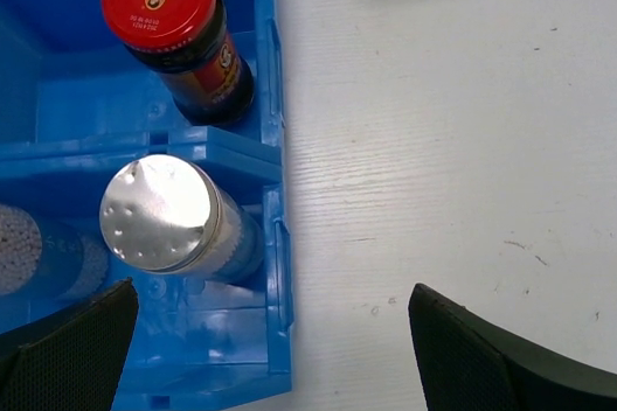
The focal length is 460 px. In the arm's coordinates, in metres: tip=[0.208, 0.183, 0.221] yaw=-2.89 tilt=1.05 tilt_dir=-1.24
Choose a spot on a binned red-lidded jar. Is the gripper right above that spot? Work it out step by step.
Binned red-lidded jar: at (163, 4)
Where the gripper would land: (320, 308)
Gap right in the picture: about -0.076 m
Gap up in the picture: about 0.164 m
Picture right, in the arm's axes = (cos(yaw), sin(yaw)) = (cos(-2.89), sin(-2.89)) = (-0.969, -0.249)
Picture up, in the arm's axes = (-sin(yaw), cos(yaw)) = (0.249, -0.969)
Move = gap right * picture right + gap up * picture up = -0.076 * (-0.969, -0.249) + 0.164 * (0.249, -0.969) = (0.114, -0.140) m
New position = tip + move = (0.208, 0.183) + (0.114, -0.140) = (0.322, 0.043) m
Distance to move = sqrt(0.114^2 + (-0.140)^2) = 0.181 m
Lined up (within 0.02 m)? 0.181 >= 0.02, so no
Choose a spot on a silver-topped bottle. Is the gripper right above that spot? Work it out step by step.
Silver-topped bottle: at (167, 220)
Where the gripper would land: (320, 308)
Gap right in the picture: about -0.061 m
Gap up in the picture: about 0.038 m
Picture right, in the arm's axes = (cos(yaw), sin(yaw)) = (cos(-2.89), sin(-2.89)) = (-0.969, -0.249)
Picture up, in the arm's axes = (-sin(yaw), cos(yaw)) = (0.249, -0.969)
Move = gap right * picture right + gap up * picture up = -0.061 * (-0.969, -0.249) + 0.038 * (0.249, -0.969) = (0.069, -0.022) m
New position = tip + move = (0.208, 0.183) + (0.069, -0.022) = (0.277, 0.161) m
Distance to move = sqrt(0.069^2 + (-0.022)^2) = 0.072 m
Lined up (within 0.02 m)? 0.072 >= 0.02, so no
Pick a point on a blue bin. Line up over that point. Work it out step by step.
Blue bin: at (35, 103)
Where the gripper would land: (320, 308)
Gap right in the picture: about -0.249 m
Gap up in the picture: about 0.179 m
Picture right, in the arm's axes = (cos(yaw), sin(yaw)) = (cos(-2.89), sin(-2.89)) = (-0.969, -0.249)
Picture up, in the arm's axes = (-sin(yaw), cos(yaw)) = (0.249, -0.969)
Move = gap right * picture right + gap up * picture up = -0.249 * (-0.969, -0.249) + 0.179 * (0.249, -0.969) = (0.286, -0.111) m
New position = tip + move = (0.208, 0.183) + (0.286, -0.111) = (0.494, 0.072) m
Distance to move = sqrt(0.286^2 + (-0.111)^2) = 0.307 m
Lined up already (within 0.02 m)? 0.307 >= 0.02, so no
